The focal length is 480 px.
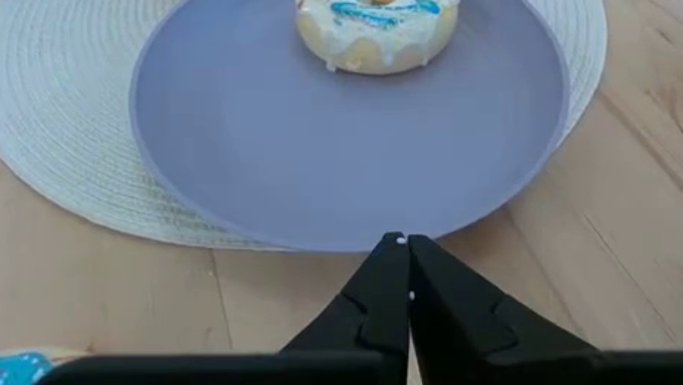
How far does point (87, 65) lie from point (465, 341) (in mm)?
262

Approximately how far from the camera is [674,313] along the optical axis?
0.564 ft

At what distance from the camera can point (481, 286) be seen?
78mm

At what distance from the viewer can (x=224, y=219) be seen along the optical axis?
180mm

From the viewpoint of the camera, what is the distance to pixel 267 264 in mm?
191

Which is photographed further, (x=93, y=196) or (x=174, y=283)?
(x=93, y=196)

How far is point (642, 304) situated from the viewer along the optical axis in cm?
17.4

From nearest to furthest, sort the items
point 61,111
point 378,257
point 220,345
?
point 378,257
point 220,345
point 61,111

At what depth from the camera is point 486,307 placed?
0.071m

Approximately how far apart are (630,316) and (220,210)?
157mm

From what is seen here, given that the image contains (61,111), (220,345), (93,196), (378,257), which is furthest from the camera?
(61,111)

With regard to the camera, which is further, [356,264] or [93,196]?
[93,196]

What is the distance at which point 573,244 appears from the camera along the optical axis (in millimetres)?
190

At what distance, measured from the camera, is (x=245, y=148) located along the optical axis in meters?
0.215

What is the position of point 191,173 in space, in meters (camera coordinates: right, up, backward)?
(-0.061, 0.008, -0.196)

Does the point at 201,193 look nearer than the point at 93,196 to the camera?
Yes

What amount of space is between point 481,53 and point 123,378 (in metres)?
0.236

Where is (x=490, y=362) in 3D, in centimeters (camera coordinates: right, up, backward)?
(1.8, -2.0, -5.7)

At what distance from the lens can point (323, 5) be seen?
0.731 feet

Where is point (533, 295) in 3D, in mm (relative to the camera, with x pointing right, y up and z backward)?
(72, -39, -179)

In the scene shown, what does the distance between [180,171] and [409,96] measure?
0.109 meters

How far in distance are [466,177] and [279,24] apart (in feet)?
0.442

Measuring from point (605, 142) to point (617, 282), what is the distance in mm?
70
